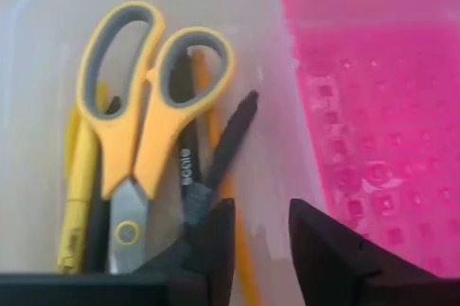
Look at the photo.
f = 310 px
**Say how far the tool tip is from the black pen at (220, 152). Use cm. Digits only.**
5.1

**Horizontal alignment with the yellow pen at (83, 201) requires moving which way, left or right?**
left

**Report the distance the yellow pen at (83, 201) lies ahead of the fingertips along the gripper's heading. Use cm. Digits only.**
2.8

